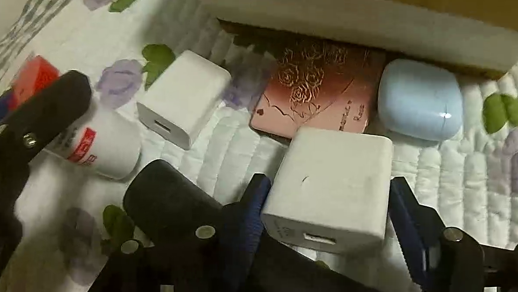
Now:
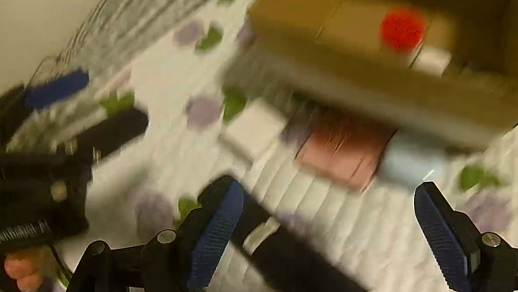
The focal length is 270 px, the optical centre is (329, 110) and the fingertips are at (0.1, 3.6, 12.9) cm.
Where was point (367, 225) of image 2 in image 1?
[376, 193]
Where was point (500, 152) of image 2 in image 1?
out of view
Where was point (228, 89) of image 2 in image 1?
[150, 51]
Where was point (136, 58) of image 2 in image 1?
[39, 33]
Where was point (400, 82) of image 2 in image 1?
out of view
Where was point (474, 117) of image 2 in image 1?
[503, 16]
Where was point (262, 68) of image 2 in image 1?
[193, 15]
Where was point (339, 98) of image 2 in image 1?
[302, 19]
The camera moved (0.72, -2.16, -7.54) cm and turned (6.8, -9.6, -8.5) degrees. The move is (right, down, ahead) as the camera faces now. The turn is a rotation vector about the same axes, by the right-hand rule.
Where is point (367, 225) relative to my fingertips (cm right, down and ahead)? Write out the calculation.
In image 1: (376, 193)
Lens distortion: small
Without the rotation = (376, 193) rotated by (-6.8, 9.6, 8.5) degrees = (411, 244)
Disparity in x = 411 − 367 = 44 px
Pixels from centre = 411 − 329 = 82 px
Depth = (focal length × move right − pixels from centre × move ahead) ÷ disparity = (270 × 0.72 − 82 × (-7.54)) ÷ 44 = (194.4 − (-618.28)) ÷ 44 = 812.68 ÷ 44 = 18.5 cm
Right of the camera ≈ 2.8 cm
Down from the camera ≈ 8.4 cm
Offset = (right, down, depth) − fingertips = (2.8, 8.4, 18.5) − (0.1, 3.6, 12.9) = (2.7, 4.8, 5.6) cm
Would the fingertips close on that exact spot? no
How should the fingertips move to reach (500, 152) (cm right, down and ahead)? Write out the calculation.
In image 1: out of view, so can't triangulate
Depth ≈ 20.7 cm
Right of the camera ≈ 15.5 cm
Down from the camera ≈ 3.8 cm
Offset = (right, down, depth) − fingertips = (15.5, 3.8, 20.7) − (0.1, 3.6, 12.9) = (15.4, 0.2, 7.8) cm
Would the fingertips close on that exact spot? no
